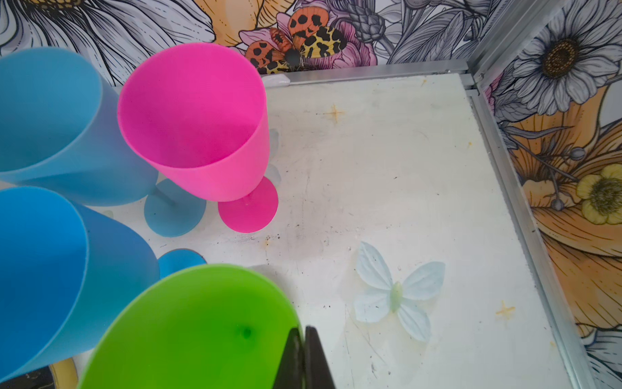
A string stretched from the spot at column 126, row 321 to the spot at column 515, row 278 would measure 14.5in.
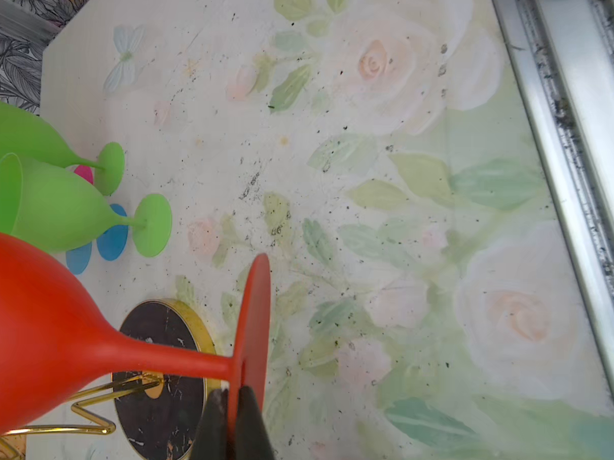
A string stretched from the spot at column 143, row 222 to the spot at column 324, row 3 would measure 11.8in.
